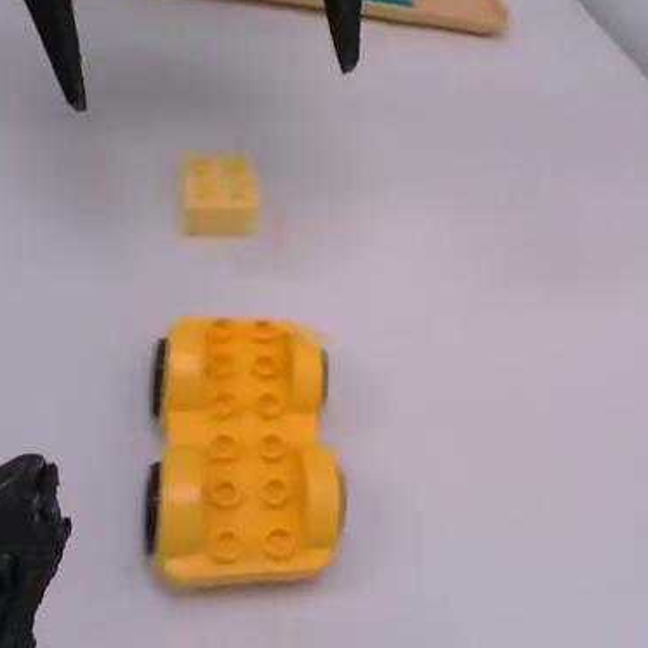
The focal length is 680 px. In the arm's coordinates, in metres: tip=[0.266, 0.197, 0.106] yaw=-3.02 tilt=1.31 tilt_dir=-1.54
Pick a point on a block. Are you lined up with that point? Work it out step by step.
Block: at (219, 197)
Going straight down, the gripper lands: below the picture
Error right in the picture ≈ -0.041 m
Error up in the picture ≈ 0.193 m
Picture right, in the arm's axes = (cos(yaw), sin(yaw)) = (cos(-3.02), sin(-3.02)) = (-0.993, -0.121)
Picture up, in the arm's axes = (-sin(yaw), cos(yaw)) = (0.121, -0.993)
Move = error right × picture right + error up × picture up = -0.041 × (-0.993, -0.121) + 0.193 × (0.121, -0.993) = (0.064, -0.187) m
New position = tip + move = (0.266, 0.197) + (0.064, -0.187) = (0.330, 0.010) m
Length of the move = √(0.064² + (-0.187)²) = 0.198 m
Lined up (within 0.02 m)? 0.198 ≥ 0.02, so no
